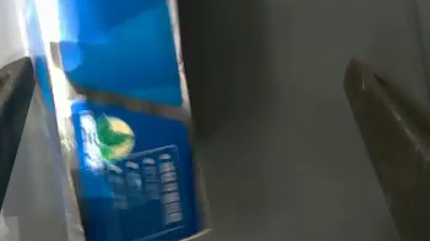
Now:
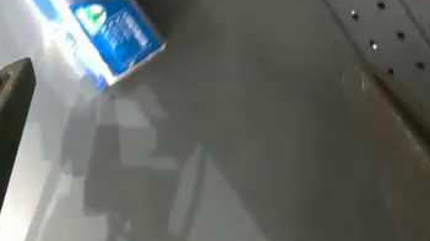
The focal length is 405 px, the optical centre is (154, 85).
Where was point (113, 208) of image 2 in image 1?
out of view
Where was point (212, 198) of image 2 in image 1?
out of view
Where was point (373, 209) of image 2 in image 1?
out of view
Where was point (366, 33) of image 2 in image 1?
out of view
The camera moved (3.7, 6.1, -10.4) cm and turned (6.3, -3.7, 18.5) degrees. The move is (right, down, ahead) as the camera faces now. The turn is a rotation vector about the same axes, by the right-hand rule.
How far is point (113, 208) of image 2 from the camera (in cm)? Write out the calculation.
In image 1: out of view, so can't triangulate
Depth by eye ≈ 22.3 cm
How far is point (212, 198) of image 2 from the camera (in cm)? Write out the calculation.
In image 1: out of view, so can't triangulate
Depth by eye ≈ 24.1 cm
